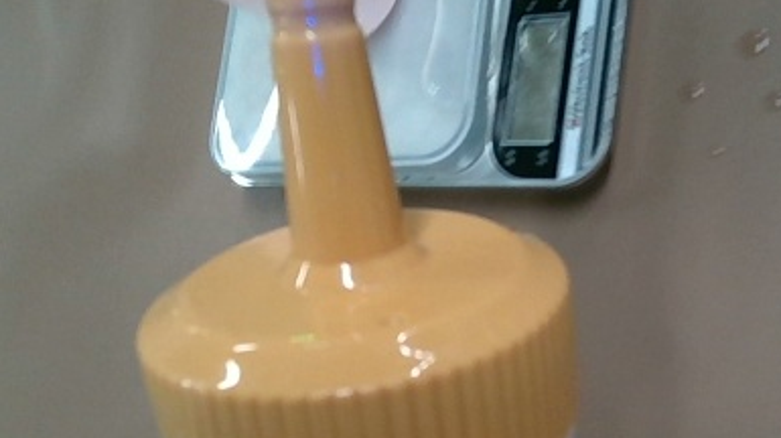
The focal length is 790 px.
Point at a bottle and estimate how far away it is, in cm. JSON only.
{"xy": [358, 374], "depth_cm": 7.1}
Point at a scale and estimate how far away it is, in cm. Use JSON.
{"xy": [498, 45], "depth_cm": 32.6}
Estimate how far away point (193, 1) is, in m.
0.458
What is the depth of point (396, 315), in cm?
7.6
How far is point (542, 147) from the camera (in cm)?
31.2
